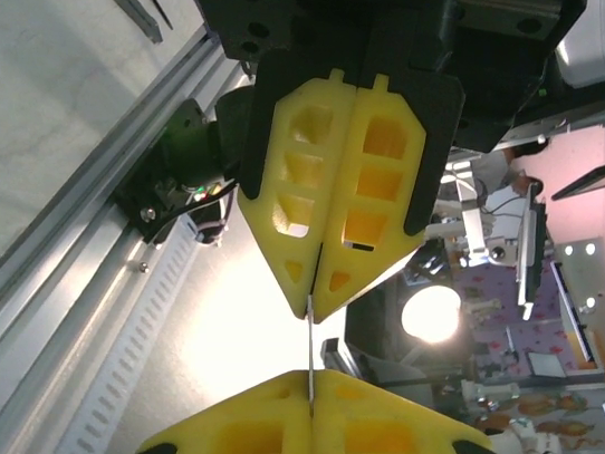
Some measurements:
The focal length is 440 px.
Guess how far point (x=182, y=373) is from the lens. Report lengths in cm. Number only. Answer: 43.6
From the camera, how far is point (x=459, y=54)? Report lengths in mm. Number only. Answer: 127
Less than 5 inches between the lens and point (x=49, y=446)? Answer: no
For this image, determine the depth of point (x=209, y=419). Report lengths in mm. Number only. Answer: 69
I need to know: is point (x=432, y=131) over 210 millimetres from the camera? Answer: no
